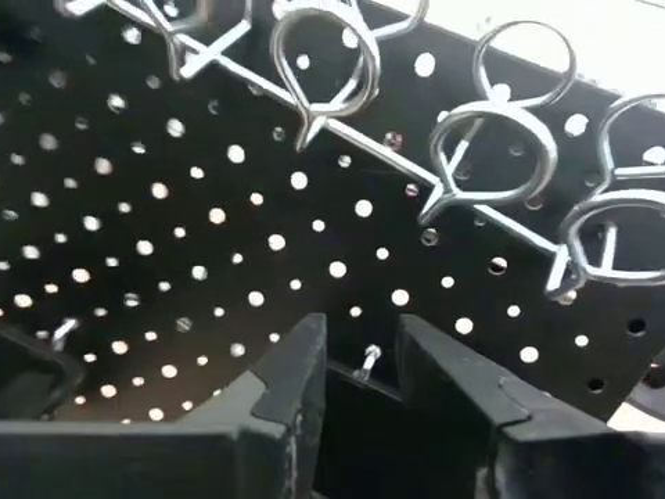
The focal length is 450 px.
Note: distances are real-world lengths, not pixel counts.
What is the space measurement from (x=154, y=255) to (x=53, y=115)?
64 mm

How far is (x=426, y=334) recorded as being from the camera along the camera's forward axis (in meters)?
0.09

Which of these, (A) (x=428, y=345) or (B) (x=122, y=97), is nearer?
(A) (x=428, y=345)

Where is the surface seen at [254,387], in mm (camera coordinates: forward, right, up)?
(66, -12, -20)

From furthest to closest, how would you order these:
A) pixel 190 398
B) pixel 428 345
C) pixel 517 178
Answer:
pixel 190 398 > pixel 517 178 > pixel 428 345

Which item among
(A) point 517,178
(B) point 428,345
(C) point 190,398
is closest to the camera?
(B) point 428,345

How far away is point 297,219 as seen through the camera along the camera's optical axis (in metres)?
0.15

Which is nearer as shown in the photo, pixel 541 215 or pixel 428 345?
pixel 428 345

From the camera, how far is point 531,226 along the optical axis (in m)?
0.14

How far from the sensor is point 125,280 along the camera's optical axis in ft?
0.58

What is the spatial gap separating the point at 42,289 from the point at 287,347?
0.16 metres

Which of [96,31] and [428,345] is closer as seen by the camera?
[428,345]

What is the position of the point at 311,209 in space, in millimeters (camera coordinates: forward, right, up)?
(151, -7, 13)

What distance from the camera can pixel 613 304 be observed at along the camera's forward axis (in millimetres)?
136

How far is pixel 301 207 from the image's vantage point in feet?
0.50

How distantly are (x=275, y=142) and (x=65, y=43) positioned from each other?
85 millimetres

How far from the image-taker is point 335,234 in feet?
0.50

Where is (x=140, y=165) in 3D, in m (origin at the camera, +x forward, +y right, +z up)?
(0.161, -0.071, 0.031)

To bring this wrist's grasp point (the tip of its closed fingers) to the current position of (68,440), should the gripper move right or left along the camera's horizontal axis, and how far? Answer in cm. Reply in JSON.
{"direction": "left", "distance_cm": 2.8}

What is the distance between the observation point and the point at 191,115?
0.15 metres

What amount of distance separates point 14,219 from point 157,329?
0.08 metres

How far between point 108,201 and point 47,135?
0.113ft

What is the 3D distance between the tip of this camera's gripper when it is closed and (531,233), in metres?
0.06

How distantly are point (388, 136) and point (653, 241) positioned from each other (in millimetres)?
83

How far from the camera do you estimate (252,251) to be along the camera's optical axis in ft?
0.52

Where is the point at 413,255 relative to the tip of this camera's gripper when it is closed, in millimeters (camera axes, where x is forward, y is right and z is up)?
(37, 19, 17)

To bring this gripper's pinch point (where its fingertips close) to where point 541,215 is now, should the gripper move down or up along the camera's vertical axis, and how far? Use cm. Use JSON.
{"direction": "up", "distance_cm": 2.9}
